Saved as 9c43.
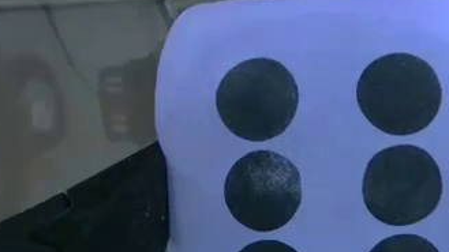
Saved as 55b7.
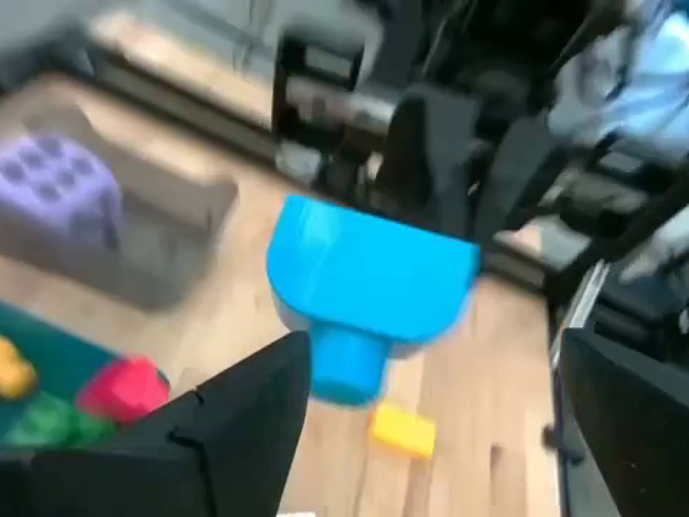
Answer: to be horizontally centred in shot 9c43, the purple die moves left.
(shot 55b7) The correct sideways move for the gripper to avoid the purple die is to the right.
